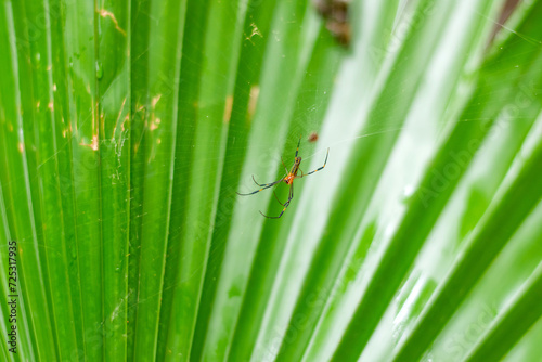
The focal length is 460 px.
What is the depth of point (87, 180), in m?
0.273
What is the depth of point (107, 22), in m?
0.249
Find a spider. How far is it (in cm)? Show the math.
Location: (286, 180)
Edge pixels: (260, 211), (328, 149)
Span in pixels = √((328 - 260)² + (211 - 149)²) = 92 px
Actual span ≈ 5.0 cm
Distance from the camera = focal length · actual span / span in pixels = 460 · 5.0 / 92 = 25.0 cm
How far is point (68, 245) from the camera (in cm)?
28.2
